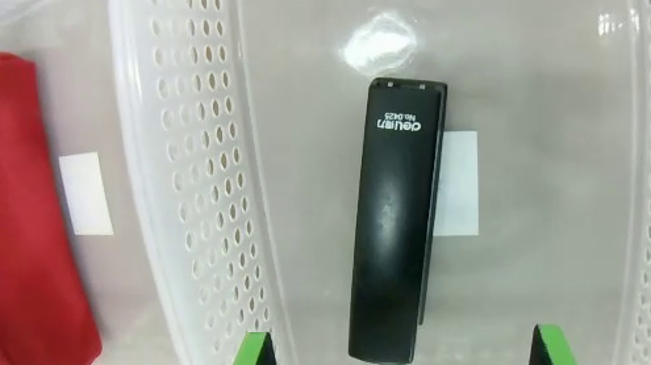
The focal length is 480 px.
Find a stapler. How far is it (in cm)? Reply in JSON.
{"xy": [396, 219], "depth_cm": 18.2}
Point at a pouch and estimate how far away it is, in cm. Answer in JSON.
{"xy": [23, 235], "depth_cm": 21.3}
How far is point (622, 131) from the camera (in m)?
0.202
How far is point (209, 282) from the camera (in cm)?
19.1
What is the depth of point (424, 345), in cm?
24.6
